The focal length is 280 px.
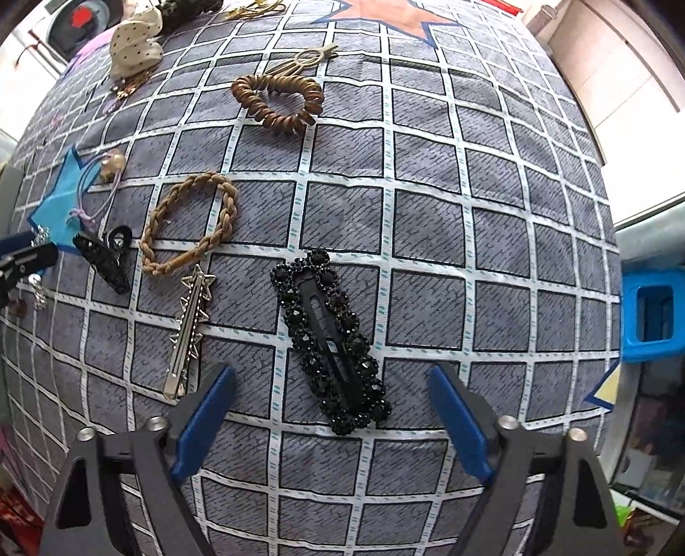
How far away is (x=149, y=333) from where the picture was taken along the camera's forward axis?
0.380ft

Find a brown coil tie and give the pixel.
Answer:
(278,101)

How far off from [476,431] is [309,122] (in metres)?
0.155

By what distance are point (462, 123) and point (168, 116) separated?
195 mm

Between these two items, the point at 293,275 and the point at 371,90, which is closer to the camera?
the point at 293,275

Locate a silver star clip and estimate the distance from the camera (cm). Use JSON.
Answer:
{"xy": [188, 333], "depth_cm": 11.1}

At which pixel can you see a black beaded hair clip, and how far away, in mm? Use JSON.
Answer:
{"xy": [334, 341], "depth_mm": 113}

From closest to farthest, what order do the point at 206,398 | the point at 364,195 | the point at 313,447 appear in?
the point at 206,398 → the point at 313,447 → the point at 364,195

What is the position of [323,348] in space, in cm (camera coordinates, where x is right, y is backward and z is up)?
(-0.8, -11.3, -2.9)

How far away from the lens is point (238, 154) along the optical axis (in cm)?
13.4

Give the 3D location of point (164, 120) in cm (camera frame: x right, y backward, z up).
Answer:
(-12.1, -13.9, 11.2)

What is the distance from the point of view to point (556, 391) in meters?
0.117

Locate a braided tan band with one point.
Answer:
[190, 222]

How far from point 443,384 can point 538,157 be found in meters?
0.166

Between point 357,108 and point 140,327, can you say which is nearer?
point 140,327

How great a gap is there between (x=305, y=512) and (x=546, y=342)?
0.522 feet

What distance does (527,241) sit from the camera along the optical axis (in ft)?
0.430

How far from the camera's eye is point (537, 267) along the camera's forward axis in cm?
12.9

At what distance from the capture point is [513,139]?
0.475 feet

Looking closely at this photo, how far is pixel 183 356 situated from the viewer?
109 mm

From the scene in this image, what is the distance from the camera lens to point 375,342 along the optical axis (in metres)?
0.119
